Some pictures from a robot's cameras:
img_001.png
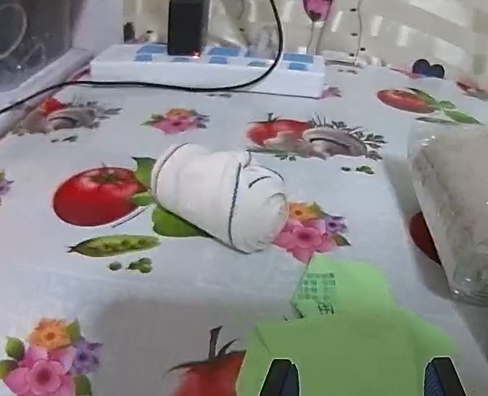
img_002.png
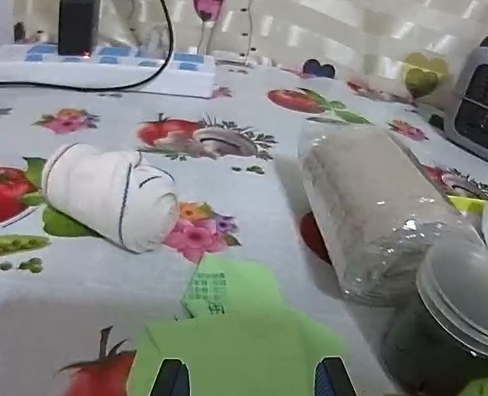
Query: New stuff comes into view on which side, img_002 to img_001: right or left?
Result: left
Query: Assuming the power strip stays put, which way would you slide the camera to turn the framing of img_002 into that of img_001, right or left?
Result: left
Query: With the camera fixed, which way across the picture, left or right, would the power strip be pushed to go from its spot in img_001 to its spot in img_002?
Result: left
